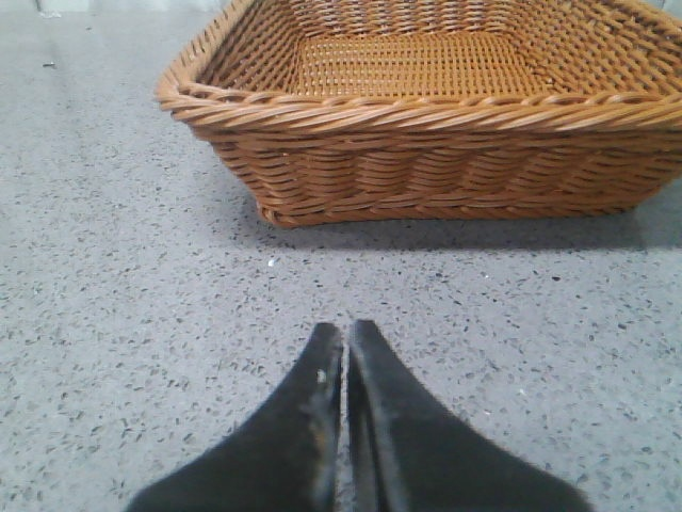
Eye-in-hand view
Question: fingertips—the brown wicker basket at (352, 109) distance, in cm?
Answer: 9.9

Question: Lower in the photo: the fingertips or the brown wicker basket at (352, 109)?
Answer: the fingertips

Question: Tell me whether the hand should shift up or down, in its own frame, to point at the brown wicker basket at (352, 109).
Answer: up

